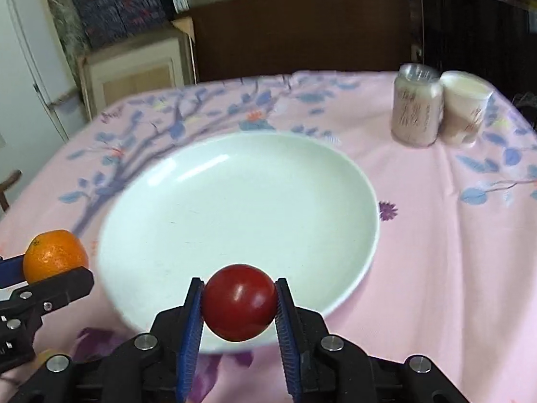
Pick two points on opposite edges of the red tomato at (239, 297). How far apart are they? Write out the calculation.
Real span ≈ 3.0 cm
Edges: (239, 264), (239, 341)
Span in pixels = 341 - 264 = 77 px
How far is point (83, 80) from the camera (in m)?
1.236
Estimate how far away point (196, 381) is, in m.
0.191
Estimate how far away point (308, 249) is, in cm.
24.9
